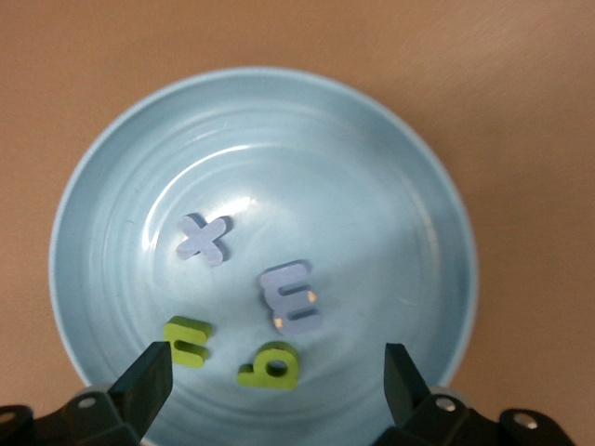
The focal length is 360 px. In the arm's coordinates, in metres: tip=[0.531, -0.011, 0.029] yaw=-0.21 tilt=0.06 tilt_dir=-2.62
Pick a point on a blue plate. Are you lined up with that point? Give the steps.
Blue plate: at (321, 178)
Spot straight below the gripper: (283, 337)
Error right in the image: about 0.021 m
Error up in the image: about 0.083 m
Image right, in the arm's axes = (cos(yaw), sin(yaw)) = (cos(-0.21), sin(-0.21)) = (0.978, -0.208)
Image up, in the arm's axes = (-sin(yaw), cos(yaw)) = (0.208, 0.978)
Move = error right * image right + error up * image up = 0.021 * (0.978, -0.208) + 0.083 * (0.208, 0.978) = (0.038, 0.077) m
New position = tip + move = (0.531, -0.011) + (0.038, 0.077) = (0.569, 0.066) m
Length of the move = sqrt(0.038^2 + 0.077^2) = 0.086 m
Lined up (within 0.02 m)? 0.086 >= 0.02, so no
